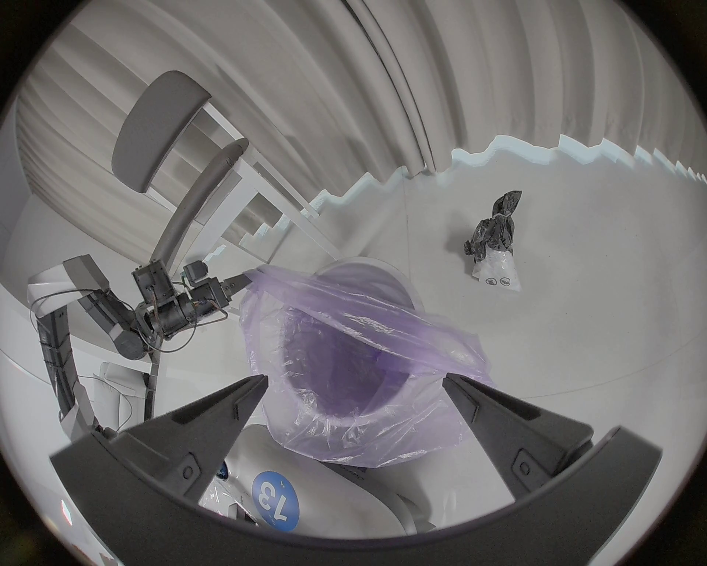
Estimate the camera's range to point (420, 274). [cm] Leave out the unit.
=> 47.2
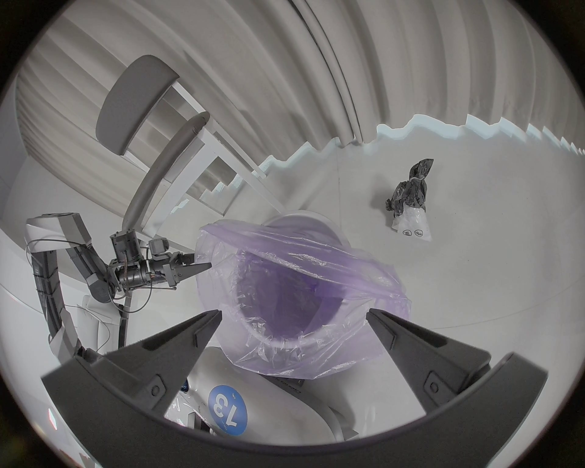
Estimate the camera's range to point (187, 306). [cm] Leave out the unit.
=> 73.6
